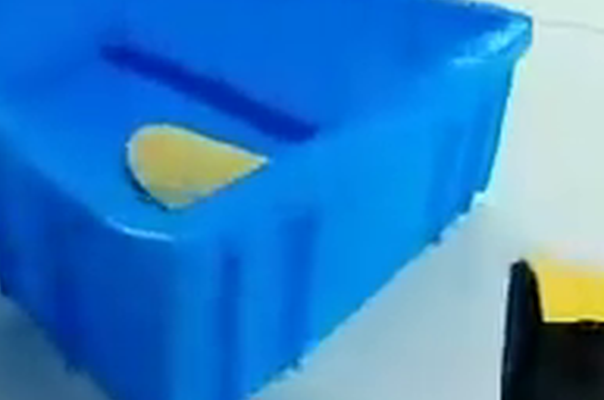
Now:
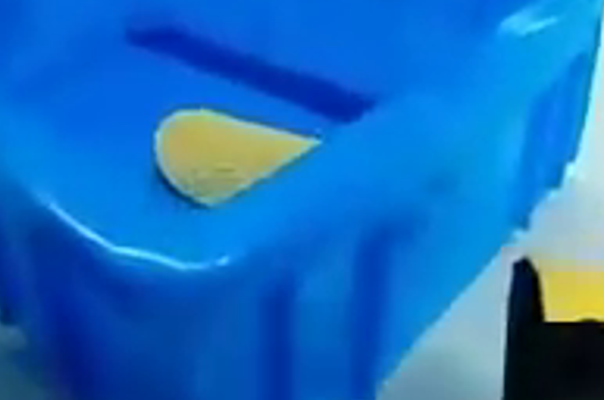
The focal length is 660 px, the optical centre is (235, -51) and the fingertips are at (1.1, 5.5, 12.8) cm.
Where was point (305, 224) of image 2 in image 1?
[253, 228]
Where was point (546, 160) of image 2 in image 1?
[456, 188]
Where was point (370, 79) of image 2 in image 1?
[315, 109]
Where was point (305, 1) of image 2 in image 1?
[262, 36]
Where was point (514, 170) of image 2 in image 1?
[428, 194]
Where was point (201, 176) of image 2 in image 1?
[167, 184]
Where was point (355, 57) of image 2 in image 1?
[303, 89]
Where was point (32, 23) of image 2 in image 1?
[21, 35]
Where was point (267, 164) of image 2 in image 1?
[223, 177]
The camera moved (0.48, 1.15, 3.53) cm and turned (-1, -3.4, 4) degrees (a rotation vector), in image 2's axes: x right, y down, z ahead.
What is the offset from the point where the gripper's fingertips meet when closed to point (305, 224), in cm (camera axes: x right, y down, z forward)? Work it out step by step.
Same point in image 1: (253, 228)
Lens distortion: too large to triangulate
Depth by eye: about 7.5 cm
Right of the camera: about 0.8 cm
Down from the camera: about 3.3 cm
From the fingertips = (right, down, depth) - fingertips = (0.8, 3.3, 7.5) - (1.1, 5.5, 12.8) = (-0.3, -2.2, -5.3) cm
Between the fingers? no
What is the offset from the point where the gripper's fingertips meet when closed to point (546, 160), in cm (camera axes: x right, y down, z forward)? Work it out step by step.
Same point in image 1: (456, 188)
Lens distortion: too large to triangulate
Depth by eye: about 15.7 cm
Right of the camera: about 8.3 cm
Down from the camera: about 5.7 cm
From the fingertips = (right, down, depth) - fingertips = (8.3, 5.7, 15.7) - (1.1, 5.5, 12.8) = (7.2, 0.2, 2.9) cm
Between the fingers? no
